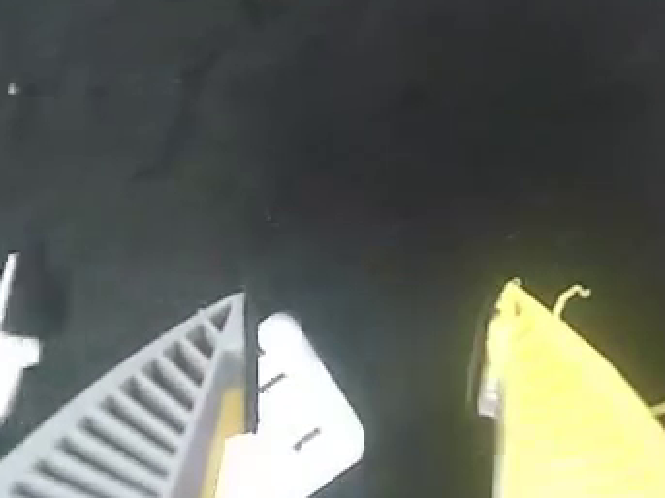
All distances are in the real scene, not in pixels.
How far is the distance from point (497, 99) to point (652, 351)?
0.066 metres

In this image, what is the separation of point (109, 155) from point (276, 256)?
0.042 m

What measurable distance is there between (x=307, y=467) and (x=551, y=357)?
0.303 feet

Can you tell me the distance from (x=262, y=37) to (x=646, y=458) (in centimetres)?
13.3

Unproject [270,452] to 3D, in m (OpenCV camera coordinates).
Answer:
(-0.013, 0.043, 0.188)

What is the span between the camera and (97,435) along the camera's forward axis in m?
0.099

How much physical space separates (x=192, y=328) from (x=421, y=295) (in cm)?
8.8

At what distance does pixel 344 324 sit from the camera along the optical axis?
192mm

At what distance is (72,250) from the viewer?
189mm

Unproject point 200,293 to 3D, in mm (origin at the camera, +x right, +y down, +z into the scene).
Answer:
(-28, 10, 190)

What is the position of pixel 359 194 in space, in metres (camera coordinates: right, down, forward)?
(0.006, -0.012, 0.195)

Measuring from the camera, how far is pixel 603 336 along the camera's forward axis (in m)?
0.197

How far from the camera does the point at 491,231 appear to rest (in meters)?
0.197

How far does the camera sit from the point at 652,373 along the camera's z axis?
0.197 meters

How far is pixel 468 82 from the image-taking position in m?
0.199

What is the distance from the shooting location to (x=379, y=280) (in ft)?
0.636

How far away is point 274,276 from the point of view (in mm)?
192

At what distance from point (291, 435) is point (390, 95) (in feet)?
0.254
